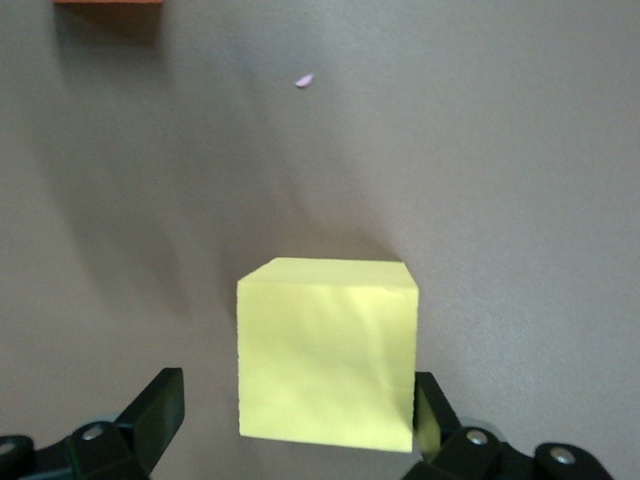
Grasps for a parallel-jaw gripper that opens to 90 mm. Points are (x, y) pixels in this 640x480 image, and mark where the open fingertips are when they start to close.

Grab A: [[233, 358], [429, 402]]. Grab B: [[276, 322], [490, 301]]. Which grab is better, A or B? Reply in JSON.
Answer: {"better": "A", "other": "finger_hits_object"}

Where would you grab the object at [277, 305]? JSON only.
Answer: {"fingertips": [[235, 333], [431, 342]]}

